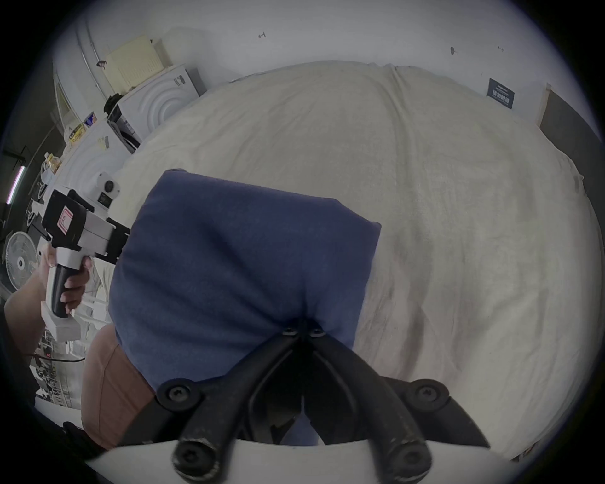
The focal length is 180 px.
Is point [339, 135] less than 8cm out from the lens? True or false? false
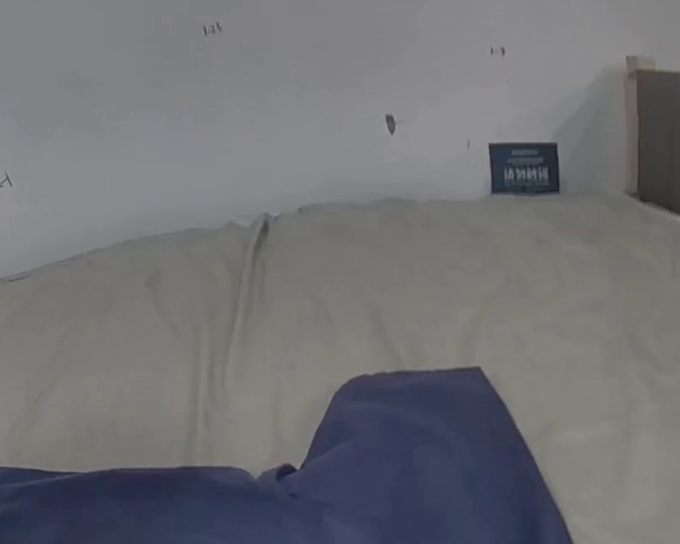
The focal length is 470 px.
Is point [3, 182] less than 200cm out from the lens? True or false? true
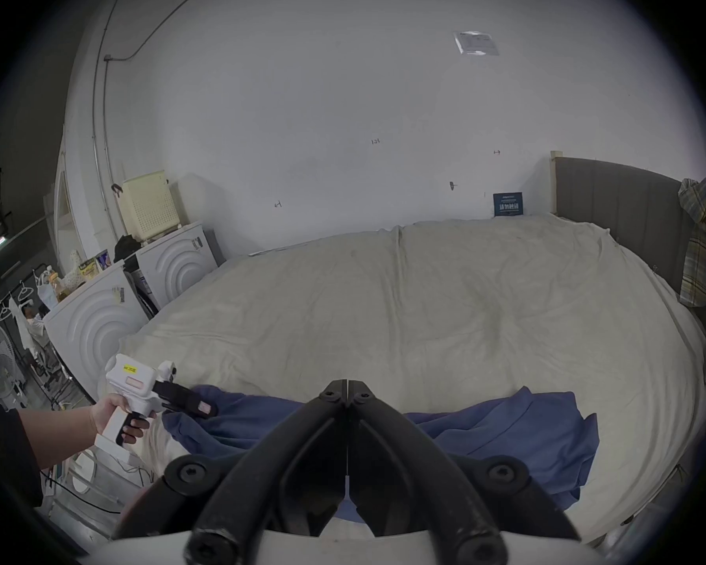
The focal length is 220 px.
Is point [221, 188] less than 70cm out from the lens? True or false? false
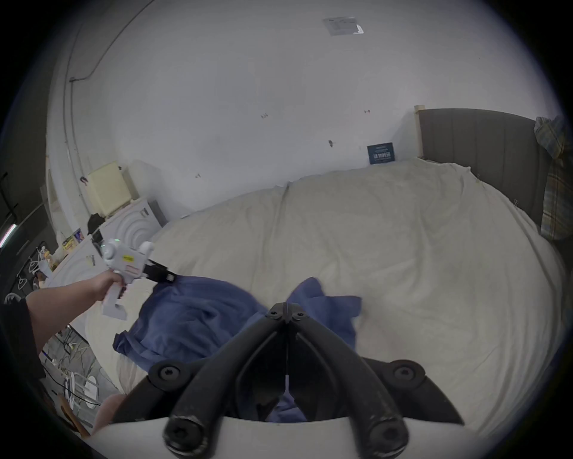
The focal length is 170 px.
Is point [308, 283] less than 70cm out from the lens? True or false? true
